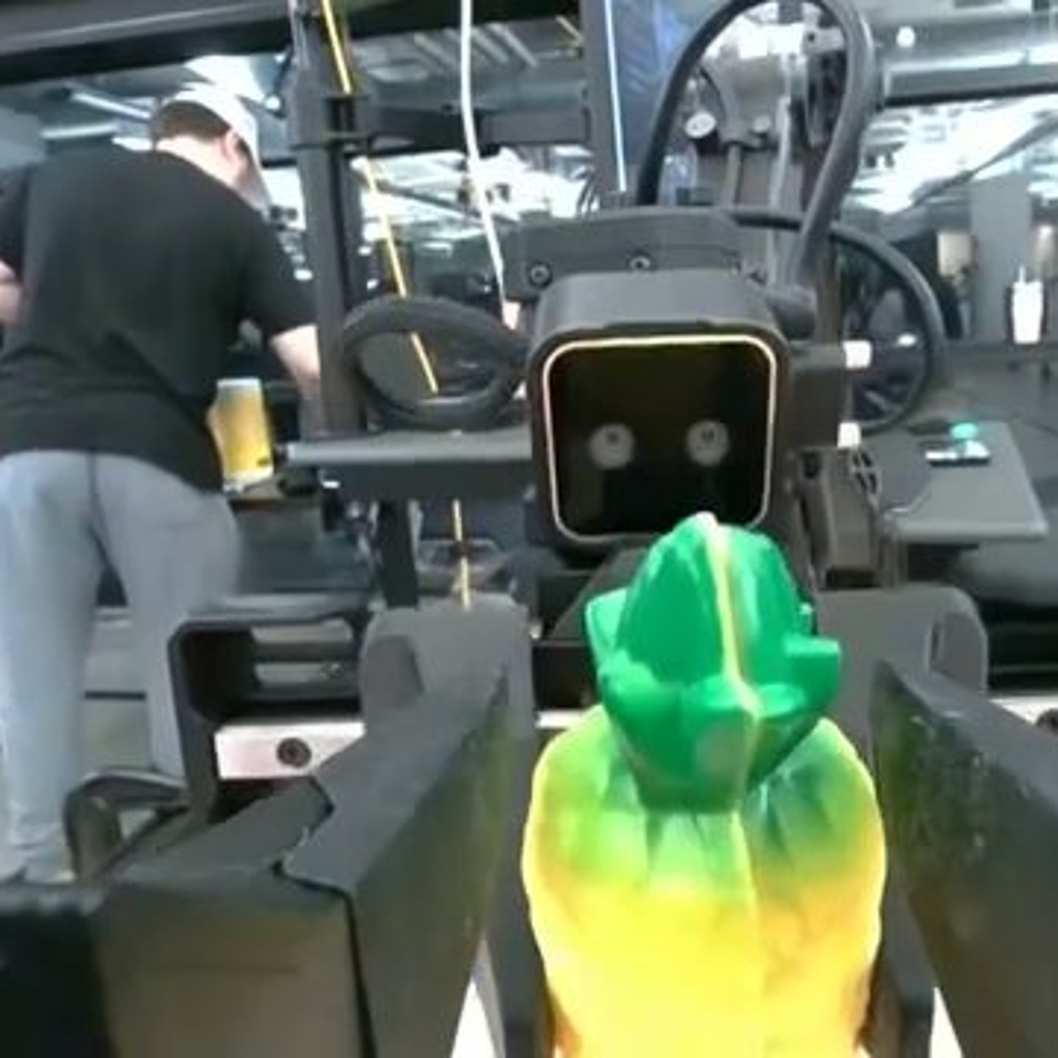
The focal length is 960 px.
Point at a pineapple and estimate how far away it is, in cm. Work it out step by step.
Location: (697, 794)
Endpoints: (533, 786), (874, 786)
Size in the image = 874 - 533 = 341 px
Physical size: about 3.5 cm
Distance = focal length * physical size / size in the image = 960 * 3.5 / 341 = 9.9 cm
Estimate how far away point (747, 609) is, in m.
0.087
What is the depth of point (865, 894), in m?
0.095
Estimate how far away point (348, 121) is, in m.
1.042
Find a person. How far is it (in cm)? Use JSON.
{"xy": [119, 442], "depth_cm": 162.1}
